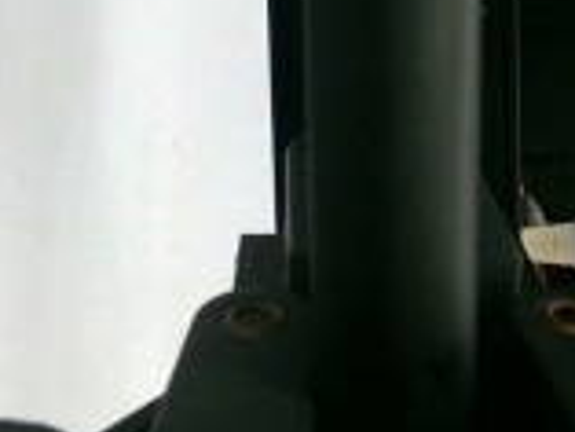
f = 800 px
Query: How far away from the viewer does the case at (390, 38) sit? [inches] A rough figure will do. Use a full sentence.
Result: The distance between the lens and the case at (390, 38) is 2 in.
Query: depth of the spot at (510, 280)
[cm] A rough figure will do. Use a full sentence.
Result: The spot at (510, 280) appears at a camera distance of 8 cm.
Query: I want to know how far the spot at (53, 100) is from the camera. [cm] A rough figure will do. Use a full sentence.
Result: The spot at (53, 100) lies at roughly 23 cm from the camera.
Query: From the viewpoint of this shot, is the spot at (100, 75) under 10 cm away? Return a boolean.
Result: False
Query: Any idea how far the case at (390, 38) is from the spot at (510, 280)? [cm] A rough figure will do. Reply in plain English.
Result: Straight-line distance, the case at (390, 38) to the spot at (510, 280): 3 cm.
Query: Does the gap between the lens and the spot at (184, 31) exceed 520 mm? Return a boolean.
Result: False
